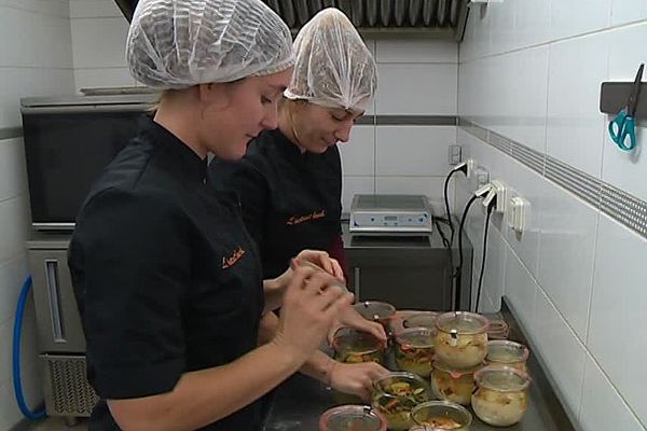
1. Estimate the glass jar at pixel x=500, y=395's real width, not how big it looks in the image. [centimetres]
~8.9 cm
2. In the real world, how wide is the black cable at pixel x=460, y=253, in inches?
~0.3 in
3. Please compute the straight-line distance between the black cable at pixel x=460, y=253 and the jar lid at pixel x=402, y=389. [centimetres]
~113.8 cm
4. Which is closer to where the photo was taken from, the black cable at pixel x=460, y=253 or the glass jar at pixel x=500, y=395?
the glass jar
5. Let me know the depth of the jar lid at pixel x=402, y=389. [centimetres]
~151.9 cm
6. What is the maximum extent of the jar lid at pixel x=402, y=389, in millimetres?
~86 mm
